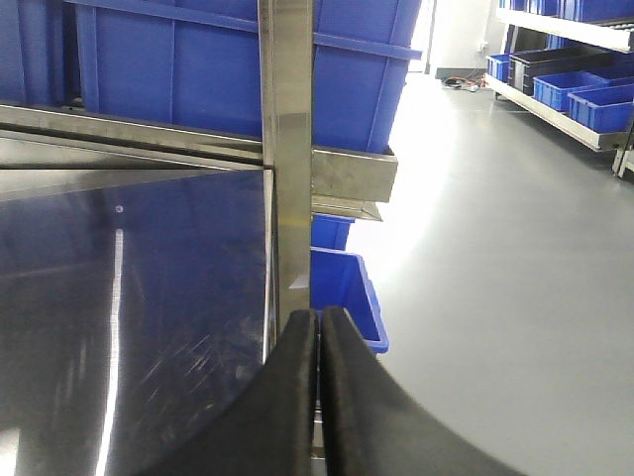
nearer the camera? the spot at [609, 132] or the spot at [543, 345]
spot at [543, 345]
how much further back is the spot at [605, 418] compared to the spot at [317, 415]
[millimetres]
1156
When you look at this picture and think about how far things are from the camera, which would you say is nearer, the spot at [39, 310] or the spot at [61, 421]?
spot at [61, 421]
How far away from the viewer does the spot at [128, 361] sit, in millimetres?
319
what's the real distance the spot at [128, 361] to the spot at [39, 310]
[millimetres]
98
